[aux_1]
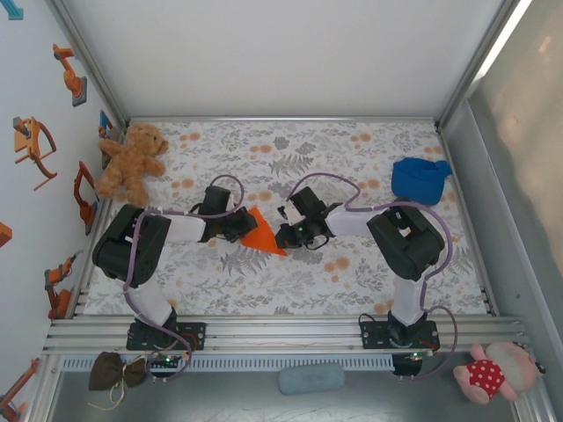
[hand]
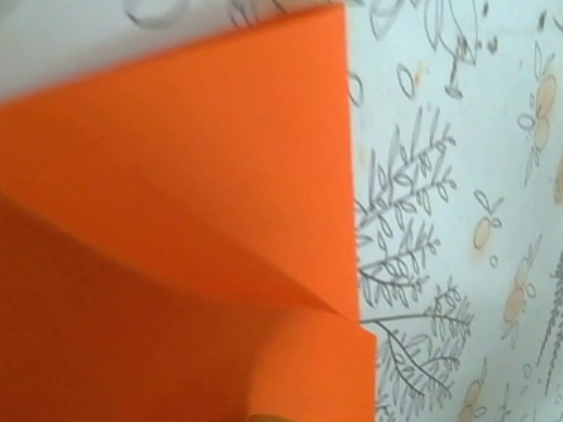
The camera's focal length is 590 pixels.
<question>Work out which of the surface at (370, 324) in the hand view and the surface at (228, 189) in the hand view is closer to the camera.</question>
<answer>the surface at (228, 189) in the hand view</answer>
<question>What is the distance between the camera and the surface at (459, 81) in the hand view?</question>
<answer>12.2 cm</answer>
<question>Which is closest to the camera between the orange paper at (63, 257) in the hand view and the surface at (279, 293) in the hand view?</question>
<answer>the orange paper at (63, 257) in the hand view</answer>
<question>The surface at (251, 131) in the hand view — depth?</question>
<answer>7.9 cm</answer>
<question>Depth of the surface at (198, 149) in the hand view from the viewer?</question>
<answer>7.2 cm</answer>
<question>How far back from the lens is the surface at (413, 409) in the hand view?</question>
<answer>14.3 cm</answer>
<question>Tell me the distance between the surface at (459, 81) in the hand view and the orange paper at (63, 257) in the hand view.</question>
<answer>9.0 cm</answer>
